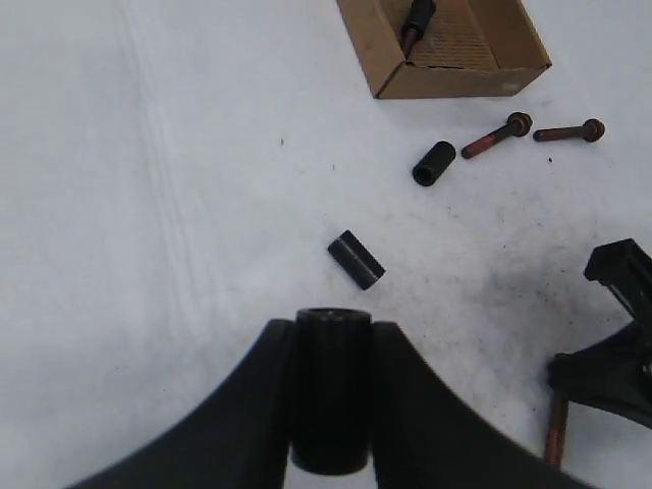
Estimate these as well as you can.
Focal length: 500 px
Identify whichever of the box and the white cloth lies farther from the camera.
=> box
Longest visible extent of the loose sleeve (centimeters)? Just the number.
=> 3.4
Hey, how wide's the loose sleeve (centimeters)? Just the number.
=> 1.7
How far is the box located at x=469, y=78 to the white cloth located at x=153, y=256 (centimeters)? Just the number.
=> 26.4
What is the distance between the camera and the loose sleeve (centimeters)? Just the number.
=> 28.9
